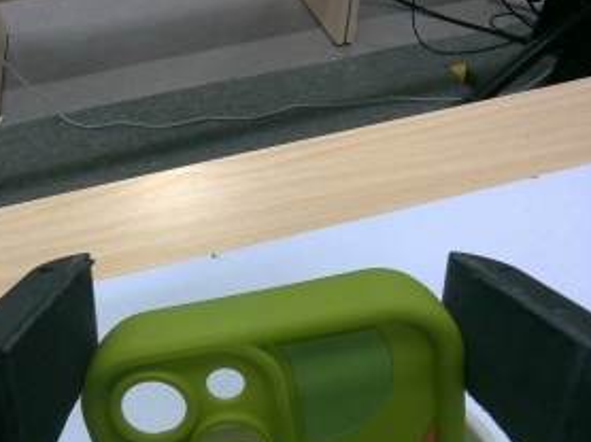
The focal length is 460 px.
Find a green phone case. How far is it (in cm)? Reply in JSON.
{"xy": [273, 394], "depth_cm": 9.0}
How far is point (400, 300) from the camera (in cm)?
7.9
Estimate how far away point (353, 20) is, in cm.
152.8
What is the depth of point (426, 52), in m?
1.521
